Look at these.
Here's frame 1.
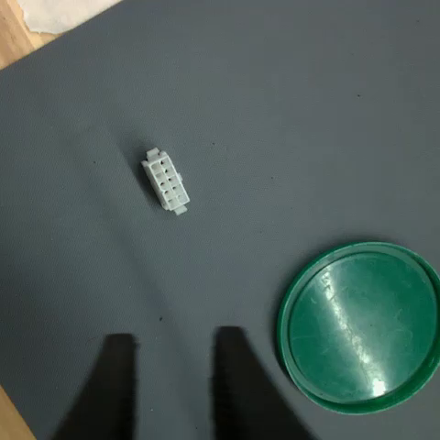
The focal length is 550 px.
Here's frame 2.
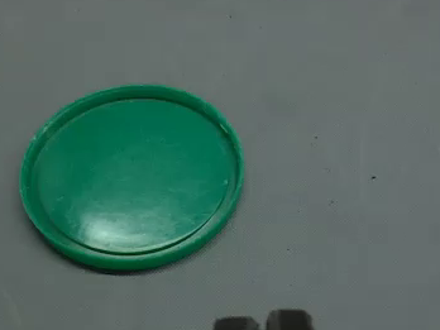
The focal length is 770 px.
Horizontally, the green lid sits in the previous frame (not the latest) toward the right.
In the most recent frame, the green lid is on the left.
